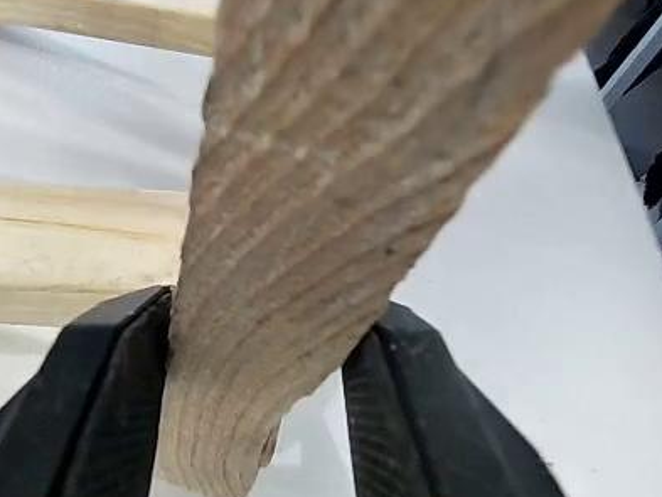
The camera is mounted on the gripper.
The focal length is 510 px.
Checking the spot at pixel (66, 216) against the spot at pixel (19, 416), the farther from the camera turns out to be the spot at pixel (66, 216).
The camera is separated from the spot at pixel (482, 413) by 6 centimetres.
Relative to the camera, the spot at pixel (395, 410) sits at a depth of 6 centimetres.
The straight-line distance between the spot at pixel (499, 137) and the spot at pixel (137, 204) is 10 centimetres.
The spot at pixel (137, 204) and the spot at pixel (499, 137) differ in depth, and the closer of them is the spot at pixel (499, 137).
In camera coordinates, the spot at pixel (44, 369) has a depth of 6 centimetres.
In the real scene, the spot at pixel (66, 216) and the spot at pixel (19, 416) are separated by 8 centimetres, point to point.
